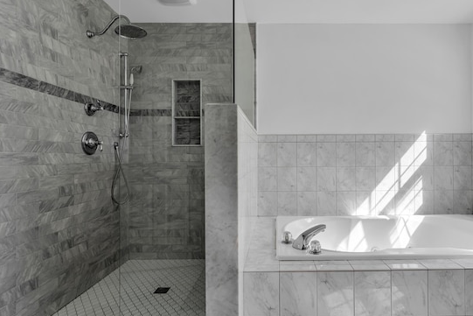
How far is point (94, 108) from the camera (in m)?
2.082
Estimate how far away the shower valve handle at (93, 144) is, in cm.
207.6
